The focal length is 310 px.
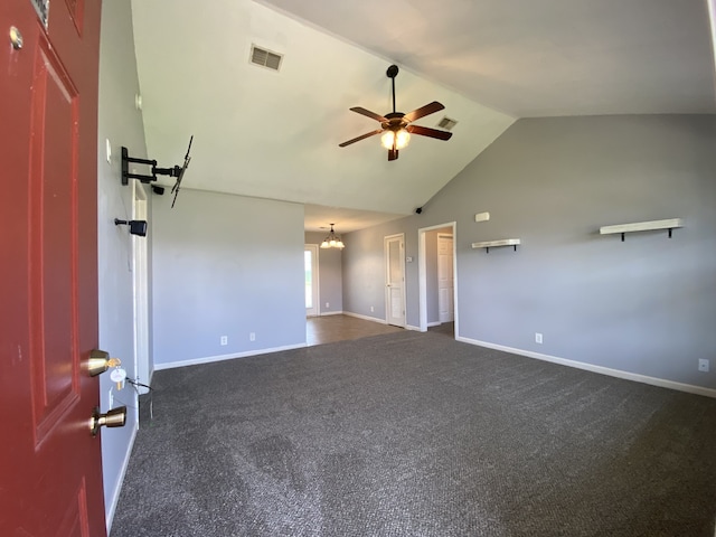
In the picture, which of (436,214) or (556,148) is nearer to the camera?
(556,148)

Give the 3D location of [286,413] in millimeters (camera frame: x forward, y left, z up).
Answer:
(2799, 650, -1325)

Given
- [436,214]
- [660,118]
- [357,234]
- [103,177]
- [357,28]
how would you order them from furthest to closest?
[357,234], [436,214], [660,118], [357,28], [103,177]

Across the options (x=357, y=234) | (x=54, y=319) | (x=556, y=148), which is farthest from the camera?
(x=357, y=234)

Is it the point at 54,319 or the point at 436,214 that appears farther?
the point at 436,214

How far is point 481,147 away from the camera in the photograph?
4.94 meters

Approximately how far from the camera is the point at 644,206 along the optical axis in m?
3.37

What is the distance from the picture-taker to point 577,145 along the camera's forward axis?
12.7 ft

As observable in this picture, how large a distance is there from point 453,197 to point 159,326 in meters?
5.10

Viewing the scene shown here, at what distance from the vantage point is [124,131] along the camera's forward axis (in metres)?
2.18

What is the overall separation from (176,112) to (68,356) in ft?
11.3

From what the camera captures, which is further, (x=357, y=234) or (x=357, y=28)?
(x=357, y=234)

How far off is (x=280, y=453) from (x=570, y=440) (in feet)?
7.03

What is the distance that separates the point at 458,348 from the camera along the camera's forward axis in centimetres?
496

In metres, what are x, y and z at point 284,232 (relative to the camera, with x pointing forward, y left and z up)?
(5.02, 1.20, 0.60)

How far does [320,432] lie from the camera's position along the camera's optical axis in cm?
245

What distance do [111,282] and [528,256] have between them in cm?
473

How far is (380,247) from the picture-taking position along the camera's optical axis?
25.3ft

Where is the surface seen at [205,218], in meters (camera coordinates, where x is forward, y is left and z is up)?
(4.41, 2.20, 0.72)

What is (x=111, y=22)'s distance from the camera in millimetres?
1802

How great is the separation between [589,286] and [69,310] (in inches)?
185

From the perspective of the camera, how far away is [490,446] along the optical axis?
223cm

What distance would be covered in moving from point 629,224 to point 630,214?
17cm
